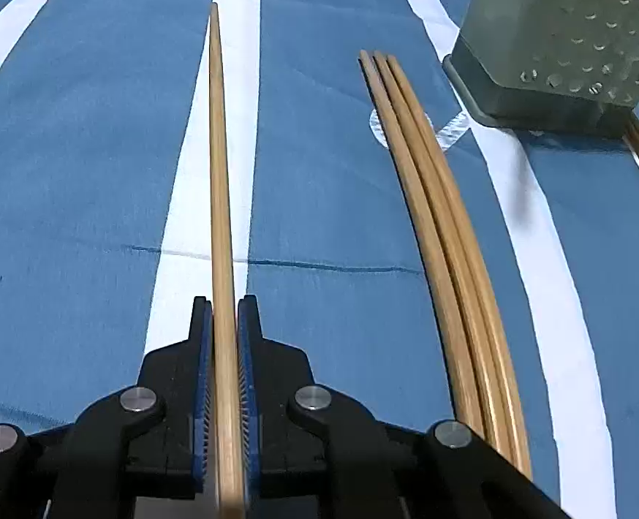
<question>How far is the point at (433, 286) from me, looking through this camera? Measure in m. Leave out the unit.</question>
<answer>0.149</answer>
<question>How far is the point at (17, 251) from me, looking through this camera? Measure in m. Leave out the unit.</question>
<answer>0.124</answer>
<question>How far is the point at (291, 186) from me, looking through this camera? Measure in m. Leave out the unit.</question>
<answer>0.161</answer>
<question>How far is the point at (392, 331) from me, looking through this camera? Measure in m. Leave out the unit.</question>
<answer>0.139</answer>
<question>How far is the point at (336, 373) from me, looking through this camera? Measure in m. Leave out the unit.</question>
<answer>0.128</answer>
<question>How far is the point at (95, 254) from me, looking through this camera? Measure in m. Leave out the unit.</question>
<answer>0.130</answer>
